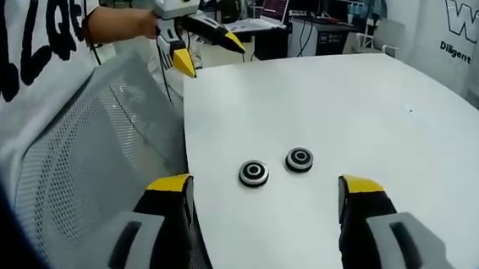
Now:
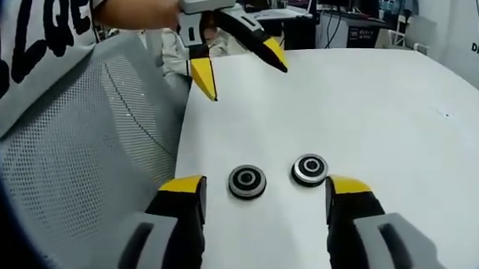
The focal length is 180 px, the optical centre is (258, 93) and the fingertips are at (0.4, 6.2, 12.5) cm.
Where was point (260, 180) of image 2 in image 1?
[264, 171]
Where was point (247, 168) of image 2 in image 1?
[253, 163]
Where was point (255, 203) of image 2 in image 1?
[260, 190]
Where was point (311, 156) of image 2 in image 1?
[299, 149]
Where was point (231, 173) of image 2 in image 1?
[241, 167]
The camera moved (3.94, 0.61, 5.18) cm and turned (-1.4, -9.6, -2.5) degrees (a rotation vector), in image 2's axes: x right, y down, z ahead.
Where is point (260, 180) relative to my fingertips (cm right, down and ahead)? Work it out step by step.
Same point in image 1: (264, 171)
Lens distortion: small
With the camera's turn undone = (264, 171) rotated by (1.4, 9.6, 2.5) degrees = (291, 168)
Parallax in x = 291 - 260 = 31 px
Pixels from centre = 291 - 258 = 33 px
Depth = (focal length * move right - pixels from centre * move ahead) / parallax = (180 * 3.94 - 33 * 5.18) / 31 = (709.2 - 170.94) / 31 = 538.26 / 31 = 17.4 cm
Right of the camera ~ 0.1 cm
Down from the camera ~ 9.2 cm
Offset = (right, down, depth) - fingertips = (0.1, 9.2, 17.4) - (0.4, 6.2, 12.5) = (-0.3, 3.0, 4.9) cm
Is that point where the fingertips would close? no
